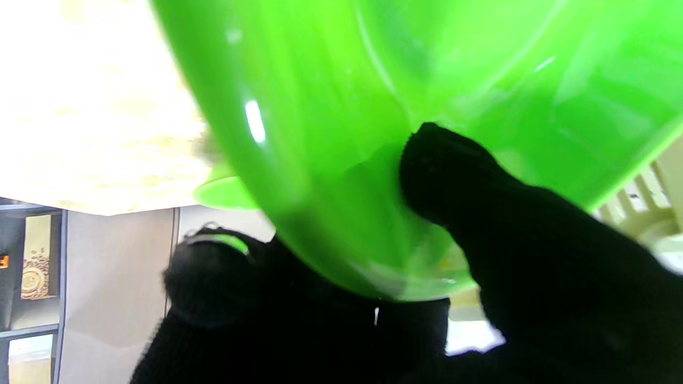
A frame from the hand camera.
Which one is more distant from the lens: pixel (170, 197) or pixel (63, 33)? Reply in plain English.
Checking pixel (170, 197) against pixel (63, 33), the farther from the camera turns out to be pixel (170, 197).

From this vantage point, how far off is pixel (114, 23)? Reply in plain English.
Pixel (114, 23) lies at roughly 15.8 centimeters from the camera.

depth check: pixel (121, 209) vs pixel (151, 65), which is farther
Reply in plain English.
For pixel (121, 209) versus pixel (151, 65), the deeper object is pixel (121, 209).

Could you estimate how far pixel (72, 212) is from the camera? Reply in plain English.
The depth at pixel (72, 212) is 57.8 centimeters.

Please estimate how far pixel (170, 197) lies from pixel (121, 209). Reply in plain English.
The vector from pixel (170, 197) to pixel (121, 209) has a length of 12.3 centimeters.

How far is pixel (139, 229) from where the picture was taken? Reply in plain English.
The estimated depth of pixel (139, 229) from the camera is 57.4 centimeters.

